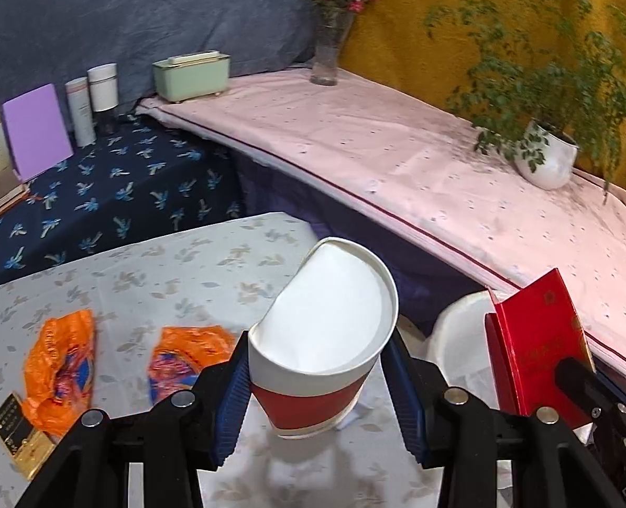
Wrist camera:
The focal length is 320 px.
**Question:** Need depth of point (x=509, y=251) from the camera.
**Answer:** 416 millimetres

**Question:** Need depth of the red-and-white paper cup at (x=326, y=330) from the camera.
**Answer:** 92 millimetres

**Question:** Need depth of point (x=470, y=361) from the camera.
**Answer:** 460 millimetres

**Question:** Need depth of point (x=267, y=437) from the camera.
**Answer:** 248 millimetres

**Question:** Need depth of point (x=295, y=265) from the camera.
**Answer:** 407 millimetres

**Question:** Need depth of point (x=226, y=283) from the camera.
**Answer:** 371 millimetres

